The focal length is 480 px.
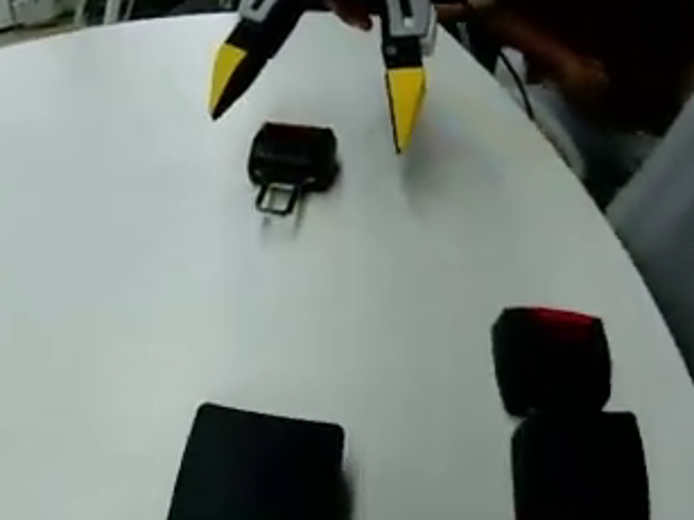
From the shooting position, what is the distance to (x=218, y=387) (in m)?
0.18

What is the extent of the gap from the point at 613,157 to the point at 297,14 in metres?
0.72

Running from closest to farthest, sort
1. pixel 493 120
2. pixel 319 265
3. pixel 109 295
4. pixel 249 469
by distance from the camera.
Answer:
pixel 249 469, pixel 109 295, pixel 319 265, pixel 493 120

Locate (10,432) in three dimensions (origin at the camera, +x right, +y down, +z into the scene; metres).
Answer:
(-0.134, 0.069, 0.149)

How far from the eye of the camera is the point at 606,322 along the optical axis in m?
0.24

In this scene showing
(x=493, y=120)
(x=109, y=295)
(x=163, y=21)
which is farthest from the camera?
(x=163, y=21)

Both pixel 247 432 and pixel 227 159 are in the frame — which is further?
pixel 227 159

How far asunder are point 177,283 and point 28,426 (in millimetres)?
99

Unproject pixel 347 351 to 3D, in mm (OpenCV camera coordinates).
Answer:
(0, 39, 203)

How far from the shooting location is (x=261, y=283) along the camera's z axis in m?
0.23

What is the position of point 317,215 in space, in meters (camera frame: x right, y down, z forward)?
(-0.016, -0.025, 0.269)

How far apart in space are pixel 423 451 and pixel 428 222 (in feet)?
0.46

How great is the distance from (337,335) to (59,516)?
137 millimetres

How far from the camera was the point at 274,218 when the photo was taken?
0.26 metres

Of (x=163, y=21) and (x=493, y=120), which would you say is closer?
(x=493, y=120)

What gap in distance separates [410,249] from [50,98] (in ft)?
1.23

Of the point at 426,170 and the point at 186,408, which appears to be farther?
the point at 426,170

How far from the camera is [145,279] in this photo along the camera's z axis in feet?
0.72

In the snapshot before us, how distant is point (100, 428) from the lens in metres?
0.16

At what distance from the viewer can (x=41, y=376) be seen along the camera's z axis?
172mm

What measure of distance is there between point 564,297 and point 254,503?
7.75 inches

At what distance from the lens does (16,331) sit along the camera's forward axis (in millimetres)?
186

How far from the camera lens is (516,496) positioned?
0.507 ft
